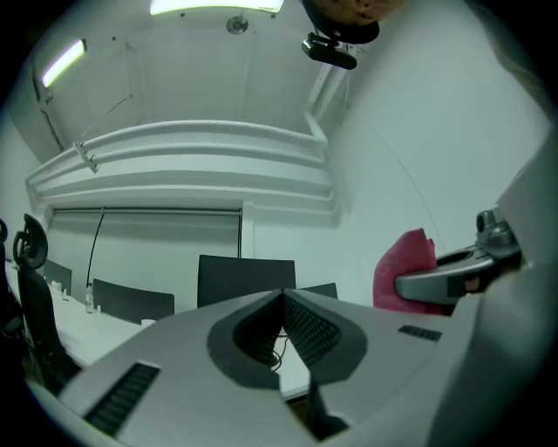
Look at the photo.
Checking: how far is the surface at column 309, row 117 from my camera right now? Roughly 118.2 centimetres from the viewpoint.
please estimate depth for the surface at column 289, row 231 115.4 centimetres from the camera.
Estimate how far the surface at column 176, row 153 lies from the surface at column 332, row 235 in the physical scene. Estimated: 155.6 centimetres.
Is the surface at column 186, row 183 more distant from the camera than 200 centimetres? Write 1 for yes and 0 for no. 0
